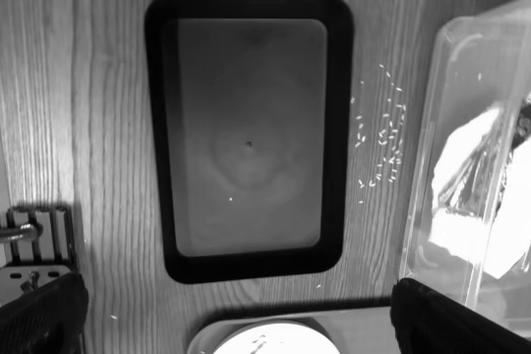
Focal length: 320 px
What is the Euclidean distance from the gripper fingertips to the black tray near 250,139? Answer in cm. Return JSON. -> {"result_cm": 25.4}
